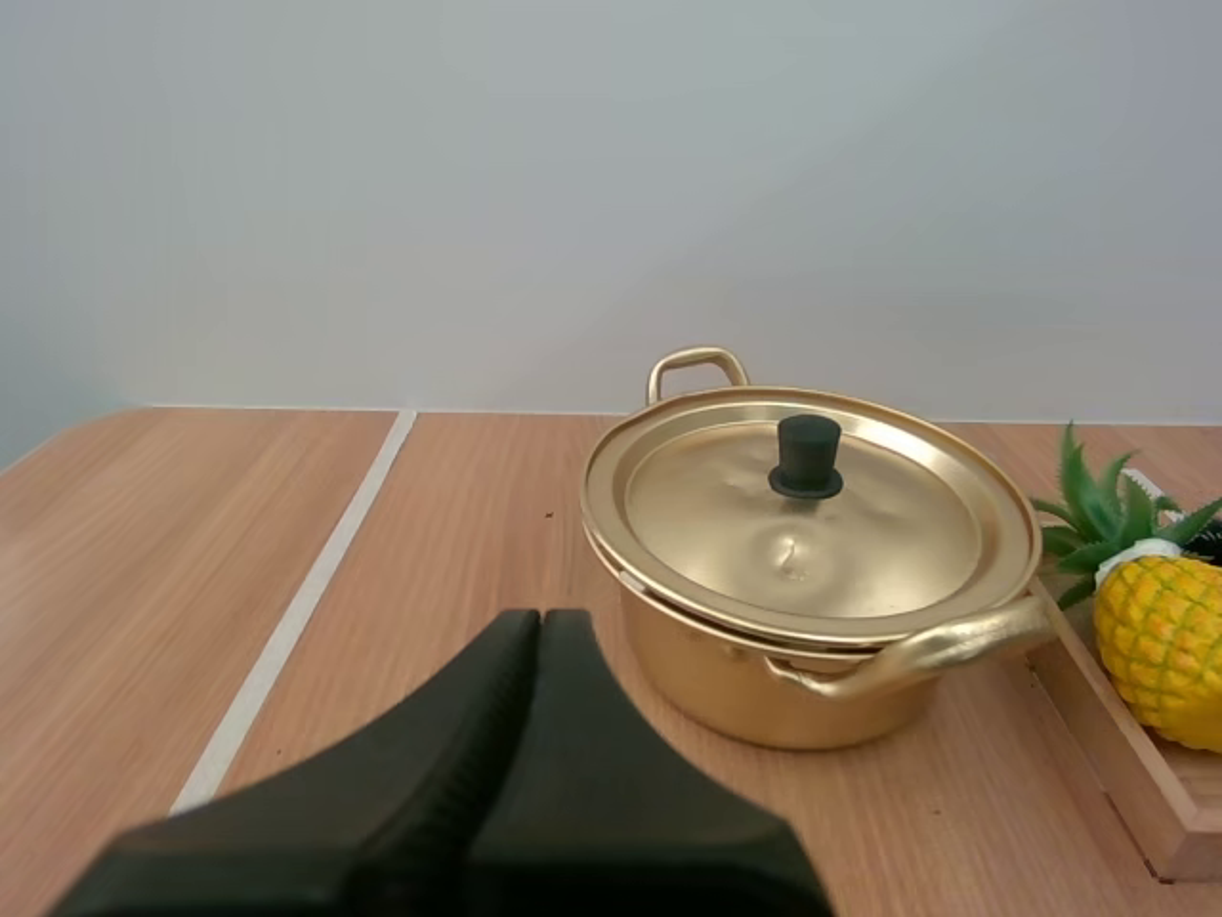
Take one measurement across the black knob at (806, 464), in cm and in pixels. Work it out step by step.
Real size: about 3.1 cm
Edges: (806, 415), (806, 497)
Size in the image = 497 - 415 = 82 px
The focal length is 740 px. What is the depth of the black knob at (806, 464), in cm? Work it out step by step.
Distance = focal length * real size / size in the image = 740 * 3.1 / 82 = 28.0 cm
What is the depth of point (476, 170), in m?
0.421
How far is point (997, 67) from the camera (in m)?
0.386
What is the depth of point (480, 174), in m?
0.422
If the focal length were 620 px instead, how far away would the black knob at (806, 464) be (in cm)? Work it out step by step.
Distance = focal length * real size / size in the image = 620 * 3.1 / 82 = 23.4 cm
